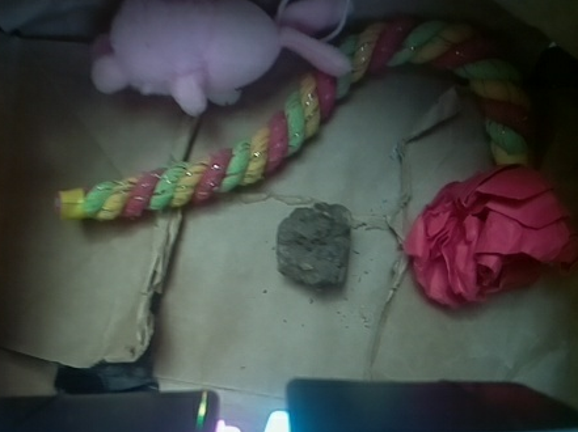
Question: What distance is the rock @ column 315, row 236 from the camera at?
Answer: 191 millimetres

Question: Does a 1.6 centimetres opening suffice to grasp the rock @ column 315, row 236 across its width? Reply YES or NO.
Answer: NO

